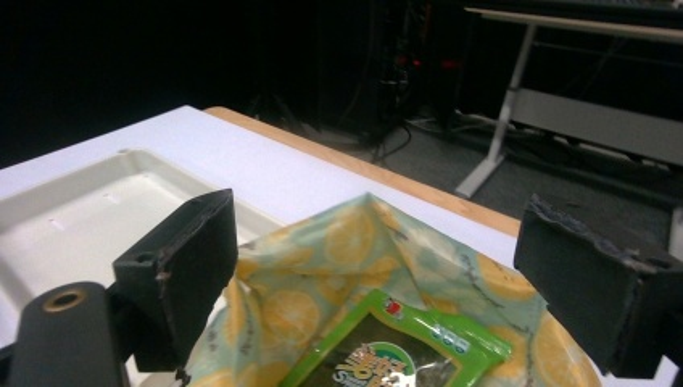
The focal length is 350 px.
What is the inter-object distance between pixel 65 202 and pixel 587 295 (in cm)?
53.9

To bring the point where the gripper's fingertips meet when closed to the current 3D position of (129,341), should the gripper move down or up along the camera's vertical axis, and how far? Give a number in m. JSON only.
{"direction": "down", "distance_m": 0.021}

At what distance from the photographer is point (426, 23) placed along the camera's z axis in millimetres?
1928

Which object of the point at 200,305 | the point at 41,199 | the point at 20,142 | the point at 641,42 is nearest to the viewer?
the point at 200,305

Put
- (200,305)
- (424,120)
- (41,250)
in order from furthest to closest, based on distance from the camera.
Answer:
(424,120), (41,250), (200,305)

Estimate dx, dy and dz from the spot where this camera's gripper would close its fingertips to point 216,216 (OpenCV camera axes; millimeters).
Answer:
(-38, -1, -31)

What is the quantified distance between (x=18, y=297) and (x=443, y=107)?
2.019 metres

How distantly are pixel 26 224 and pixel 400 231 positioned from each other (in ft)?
1.441

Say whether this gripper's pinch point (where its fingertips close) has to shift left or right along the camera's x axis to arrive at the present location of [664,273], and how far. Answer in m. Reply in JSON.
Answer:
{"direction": "right", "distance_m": 0.044}

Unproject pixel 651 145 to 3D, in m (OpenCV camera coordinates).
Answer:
(1.217, -0.185, 1.361)

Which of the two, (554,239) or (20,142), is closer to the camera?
(554,239)

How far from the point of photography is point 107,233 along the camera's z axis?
1.315 ft

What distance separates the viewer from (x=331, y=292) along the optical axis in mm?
302

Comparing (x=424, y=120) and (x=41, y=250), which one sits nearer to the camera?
(x=41, y=250)

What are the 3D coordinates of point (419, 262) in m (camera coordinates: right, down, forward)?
(0.055, 0.048, 0.246)

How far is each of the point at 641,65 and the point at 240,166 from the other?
1.553m

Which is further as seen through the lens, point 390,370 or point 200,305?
point 390,370

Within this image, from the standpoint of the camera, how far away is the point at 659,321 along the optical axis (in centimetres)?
6.0

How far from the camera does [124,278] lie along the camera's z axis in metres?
0.063

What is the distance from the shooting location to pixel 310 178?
501 millimetres

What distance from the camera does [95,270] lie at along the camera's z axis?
357 millimetres

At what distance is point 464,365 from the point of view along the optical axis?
0.238 m

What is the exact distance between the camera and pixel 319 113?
1809 mm

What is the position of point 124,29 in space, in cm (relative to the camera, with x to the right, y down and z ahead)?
(-67.2, -50.8, 108.1)

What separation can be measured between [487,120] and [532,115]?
1.658 ft

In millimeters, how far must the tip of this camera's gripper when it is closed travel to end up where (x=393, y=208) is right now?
142

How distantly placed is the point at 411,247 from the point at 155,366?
0.196m
